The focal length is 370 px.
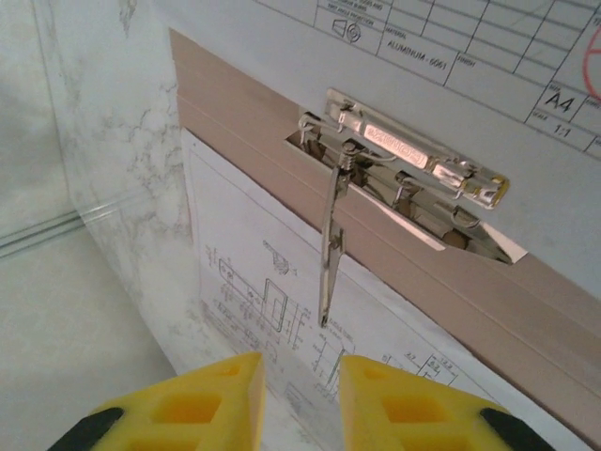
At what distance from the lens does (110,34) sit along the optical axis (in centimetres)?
26.4

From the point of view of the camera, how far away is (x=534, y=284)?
11.4 cm

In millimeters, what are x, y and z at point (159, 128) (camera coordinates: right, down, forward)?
(-104, -74, 271)

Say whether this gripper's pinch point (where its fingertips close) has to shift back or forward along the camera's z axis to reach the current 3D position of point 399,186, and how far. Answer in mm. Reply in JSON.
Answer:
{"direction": "forward", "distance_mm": 42}

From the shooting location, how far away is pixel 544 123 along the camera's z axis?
94 millimetres

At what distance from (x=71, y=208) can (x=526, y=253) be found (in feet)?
2.673

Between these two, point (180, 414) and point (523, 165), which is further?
point (523, 165)

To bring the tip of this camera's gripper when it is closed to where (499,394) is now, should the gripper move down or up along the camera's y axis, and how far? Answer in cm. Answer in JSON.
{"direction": "down", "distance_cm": 2.8}

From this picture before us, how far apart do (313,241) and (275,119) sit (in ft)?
0.203

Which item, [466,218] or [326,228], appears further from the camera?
[326,228]

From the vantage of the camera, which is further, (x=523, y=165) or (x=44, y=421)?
(x=44, y=421)

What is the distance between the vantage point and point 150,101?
263 mm

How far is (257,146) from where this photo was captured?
0.620ft

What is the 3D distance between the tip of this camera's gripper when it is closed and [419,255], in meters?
0.072

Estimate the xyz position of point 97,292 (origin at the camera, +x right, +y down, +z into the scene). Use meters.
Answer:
(-0.412, 0.130, 0.745)

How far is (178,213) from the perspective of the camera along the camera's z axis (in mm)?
316

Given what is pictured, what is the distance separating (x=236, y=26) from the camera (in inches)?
6.36

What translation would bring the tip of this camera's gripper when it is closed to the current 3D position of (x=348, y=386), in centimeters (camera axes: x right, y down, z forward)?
(0.9, -0.3, -1.7)

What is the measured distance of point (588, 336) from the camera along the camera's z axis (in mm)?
109

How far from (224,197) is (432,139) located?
148mm

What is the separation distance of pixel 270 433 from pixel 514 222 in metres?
0.374

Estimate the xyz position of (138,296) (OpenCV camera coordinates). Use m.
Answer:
(-0.271, 0.113, 0.616)

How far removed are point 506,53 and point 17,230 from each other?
0.830m

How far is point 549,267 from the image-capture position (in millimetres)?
108

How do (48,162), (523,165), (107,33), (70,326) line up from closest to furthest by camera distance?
(523,165) < (107,33) < (48,162) < (70,326)

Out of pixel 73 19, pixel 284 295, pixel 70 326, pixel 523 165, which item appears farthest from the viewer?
pixel 70 326

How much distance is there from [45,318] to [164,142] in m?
0.615
